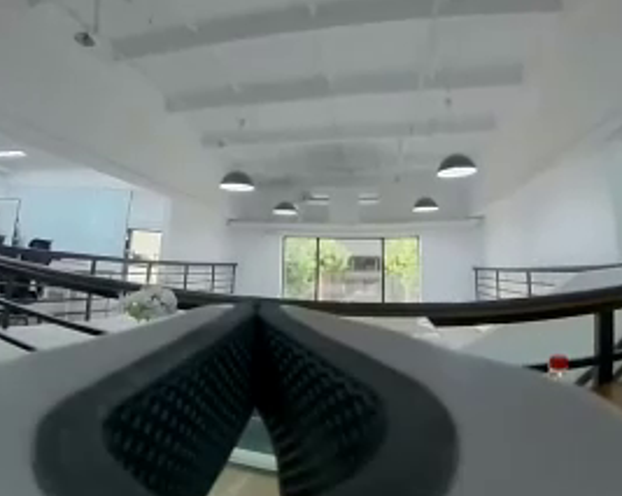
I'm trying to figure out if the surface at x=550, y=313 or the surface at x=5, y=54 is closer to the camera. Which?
The surface at x=550, y=313.
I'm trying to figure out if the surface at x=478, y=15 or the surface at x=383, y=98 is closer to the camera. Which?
The surface at x=478, y=15.
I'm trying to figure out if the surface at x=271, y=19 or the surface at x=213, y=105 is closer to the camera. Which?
The surface at x=271, y=19.
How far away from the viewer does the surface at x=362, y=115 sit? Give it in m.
5.1 metres.
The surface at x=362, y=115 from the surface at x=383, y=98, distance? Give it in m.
0.6 metres.
